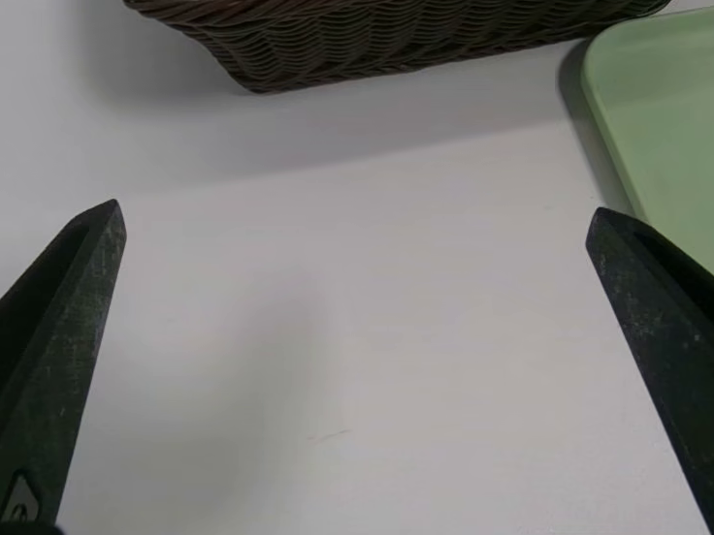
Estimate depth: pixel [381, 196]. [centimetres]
30.1 cm.

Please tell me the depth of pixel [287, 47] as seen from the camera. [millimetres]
277 mm, roughly.

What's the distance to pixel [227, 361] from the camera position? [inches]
Around 10.6 in.

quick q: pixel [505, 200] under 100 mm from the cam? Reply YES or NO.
NO

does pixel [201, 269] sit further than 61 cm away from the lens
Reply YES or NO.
NO

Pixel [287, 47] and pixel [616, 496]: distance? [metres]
approx 0.228 m

